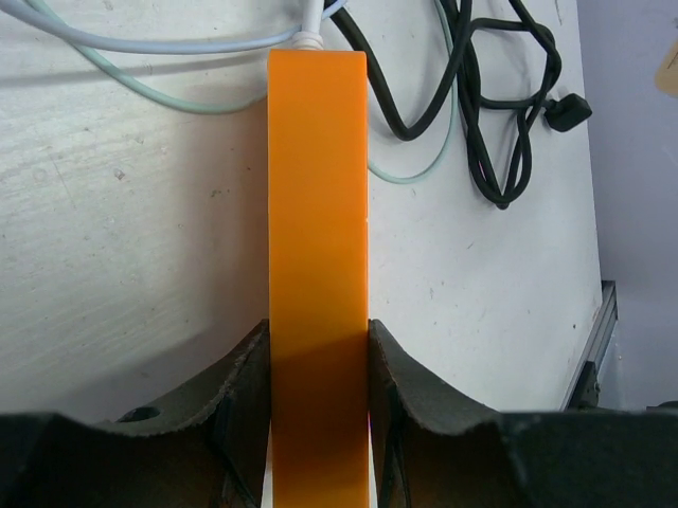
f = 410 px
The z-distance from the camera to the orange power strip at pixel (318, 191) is 4.8 inches.
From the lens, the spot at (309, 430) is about 4.9 inches away.
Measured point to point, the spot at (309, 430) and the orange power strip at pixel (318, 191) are 2.8 inches apart.
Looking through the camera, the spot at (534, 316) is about 16.2 inches away.
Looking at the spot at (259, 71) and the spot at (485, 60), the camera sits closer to the spot at (259, 71).
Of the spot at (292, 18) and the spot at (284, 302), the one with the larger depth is the spot at (292, 18).
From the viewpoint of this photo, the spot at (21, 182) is 4.2 inches away.
